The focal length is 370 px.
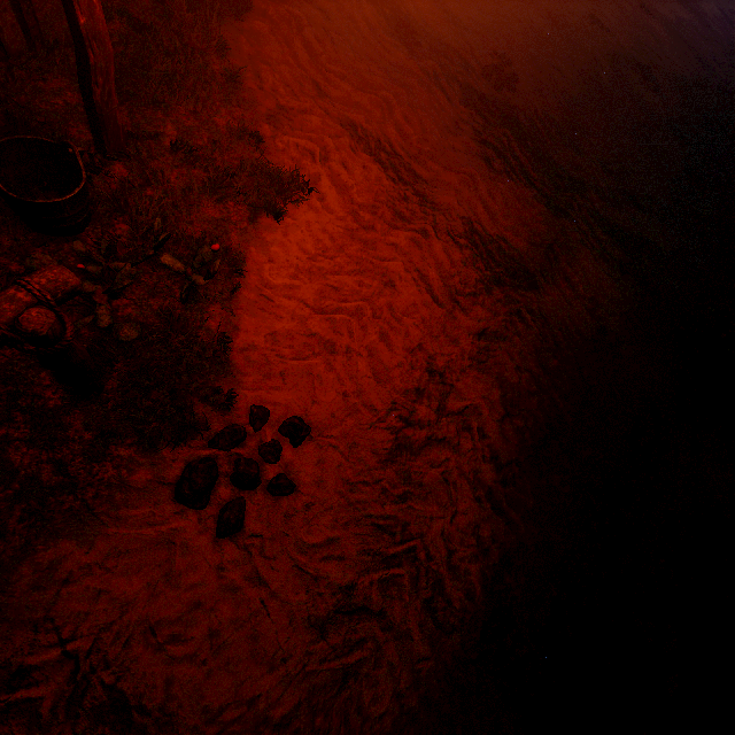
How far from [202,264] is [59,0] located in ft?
7.69

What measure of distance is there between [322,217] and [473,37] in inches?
210

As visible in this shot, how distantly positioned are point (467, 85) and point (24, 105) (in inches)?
211

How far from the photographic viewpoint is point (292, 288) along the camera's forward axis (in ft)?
10.1

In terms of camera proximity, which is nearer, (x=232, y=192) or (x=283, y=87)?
(x=232, y=192)

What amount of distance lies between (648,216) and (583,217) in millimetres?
1805

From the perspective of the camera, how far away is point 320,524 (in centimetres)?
251

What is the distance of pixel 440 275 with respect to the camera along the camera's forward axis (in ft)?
12.6

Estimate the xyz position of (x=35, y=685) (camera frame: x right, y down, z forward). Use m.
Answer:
(-1.58, 1.51, 1.75)

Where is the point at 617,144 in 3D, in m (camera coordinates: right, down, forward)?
(4.67, -4.18, 6.87)

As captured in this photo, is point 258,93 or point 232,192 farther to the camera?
point 258,93

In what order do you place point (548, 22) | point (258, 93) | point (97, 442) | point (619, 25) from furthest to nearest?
point (619, 25) → point (548, 22) → point (258, 93) → point (97, 442)

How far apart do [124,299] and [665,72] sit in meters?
14.3

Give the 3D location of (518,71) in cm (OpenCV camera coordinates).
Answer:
(260, -510, 633)

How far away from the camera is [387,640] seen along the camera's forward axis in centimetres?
241

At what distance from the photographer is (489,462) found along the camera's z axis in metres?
3.22

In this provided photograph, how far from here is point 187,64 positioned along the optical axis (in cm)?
338

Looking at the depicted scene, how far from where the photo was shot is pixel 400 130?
445 centimetres

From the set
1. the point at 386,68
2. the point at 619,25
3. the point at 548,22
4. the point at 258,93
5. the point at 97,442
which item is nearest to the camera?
the point at 97,442

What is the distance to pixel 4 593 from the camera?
5.96 feet

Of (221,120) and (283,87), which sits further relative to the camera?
(283,87)

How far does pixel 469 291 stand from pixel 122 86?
3.57 metres

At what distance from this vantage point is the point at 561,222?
5.13 m
